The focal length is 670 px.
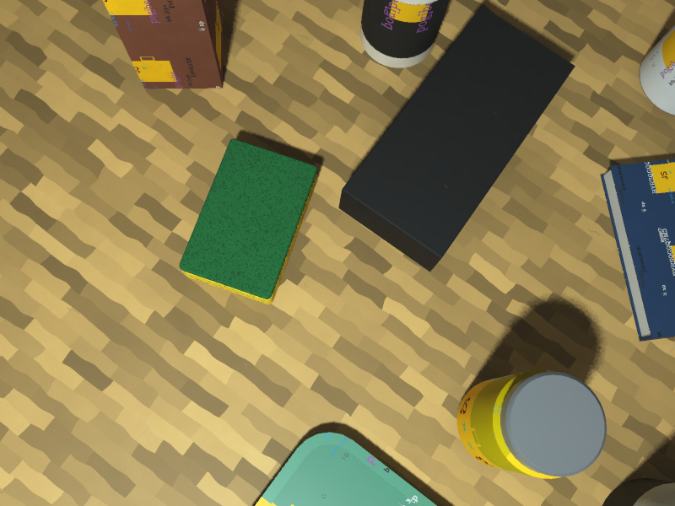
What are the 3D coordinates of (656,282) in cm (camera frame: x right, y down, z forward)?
(23.4, 2.2, 48.9)

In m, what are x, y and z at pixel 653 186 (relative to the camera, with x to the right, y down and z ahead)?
(0.240, -0.050, 0.507)

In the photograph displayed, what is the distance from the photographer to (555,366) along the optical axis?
0.488 m

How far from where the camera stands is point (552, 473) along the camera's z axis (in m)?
0.357

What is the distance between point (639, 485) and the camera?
0.450 meters

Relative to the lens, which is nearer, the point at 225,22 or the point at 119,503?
the point at 119,503

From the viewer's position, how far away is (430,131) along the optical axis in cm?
48.1

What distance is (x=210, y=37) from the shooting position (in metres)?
0.459

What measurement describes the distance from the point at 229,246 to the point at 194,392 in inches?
4.17

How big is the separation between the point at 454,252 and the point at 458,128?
9.3cm

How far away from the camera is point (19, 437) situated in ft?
1.501

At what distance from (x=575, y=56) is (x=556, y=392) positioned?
0.312 meters

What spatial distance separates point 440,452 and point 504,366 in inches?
3.07

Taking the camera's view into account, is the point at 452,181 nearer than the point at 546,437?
No

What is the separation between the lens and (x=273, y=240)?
1.548 ft

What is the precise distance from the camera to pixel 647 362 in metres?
0.493

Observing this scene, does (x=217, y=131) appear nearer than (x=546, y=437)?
No
